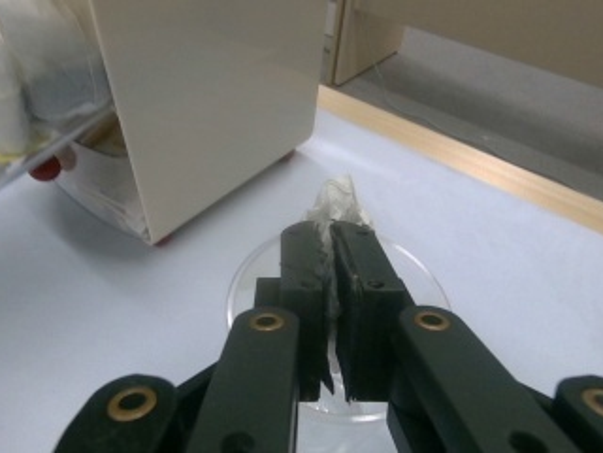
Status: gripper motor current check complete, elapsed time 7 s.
1. Is the distance from the camera to the spot at pixel (451, 48) greater than the distance to the point at (208, 104)? Return a boolean.
True
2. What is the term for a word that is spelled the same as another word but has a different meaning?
Such a word is called a homograph.
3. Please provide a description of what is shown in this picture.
A black robotic gripper holds a crumpled, whitish piece of material above a clear round dish on a white surface, with a pale box-like object standing open nearby.
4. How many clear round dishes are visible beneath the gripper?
There is one clear round dish beneath the gripper.
5. Can you estimate how far the point at (208, 104) is from the spot at pixel (206, 295)?
~10.7 cm.
6. What margin of depth does the spot at pixel (206, 295) have over the spot at pixel (68, 93)?
~8.1 cm.
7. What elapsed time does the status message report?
7 s
